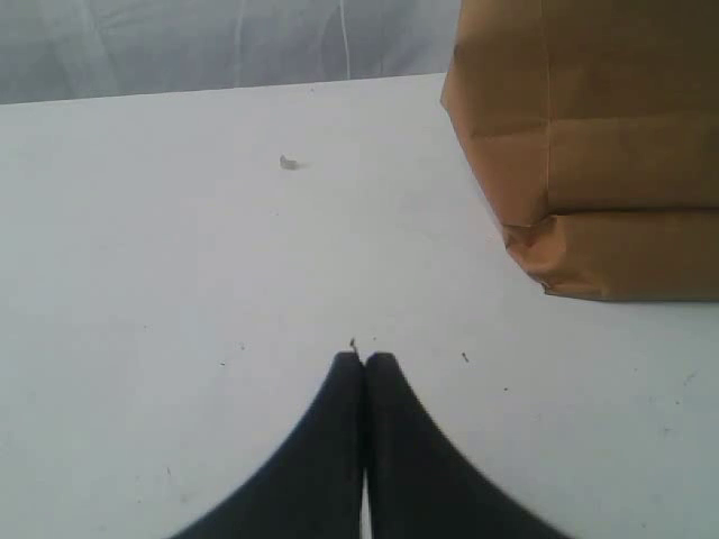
Straight-line distance, pixel (648, 43) to pixel (373, 325)? [m] No need to be exact. Reply in plain English.

Measured in 3D, the distance from pixel (648, 43) to pixel (373, 325) is 0.24 meters.

Straight-line distance, pixel (309, 272) to pixel (630, 454)? [m] No need to be exact. Reply in plain English.

Measured in 3D, the distance from pixel (309, 272) to pixel (630, 454) is 0.23 meters.

Straight-line distance, pixel (314, 220) to pixel (661, 499)? [m] No need to be exact. Reply in plain English.

Measured in 3D, the distance from pixel (314, 220) to pixel (661, 499) is 0.30 meters.

Tell me the distance from the viewpoint to pixel (692, 241). [m] No need to be exact. Reply in plain English.

The camera is separated from pixel (692, 241) by 0.35 meters.

Could you check which is nearer to the camera, pixel (309, 272) or pixel (630, 454)? Reply in plain English.

Measured from the camera, the closer of pixel (309, 272) and pixel (630, 454) is pixel (630, 454).

Let me know the depth of pixel (648, 43). [m] No need to be exact. Reply in plain English.

The distance from the camera to pixel (648, 43) is 0.34 meters.

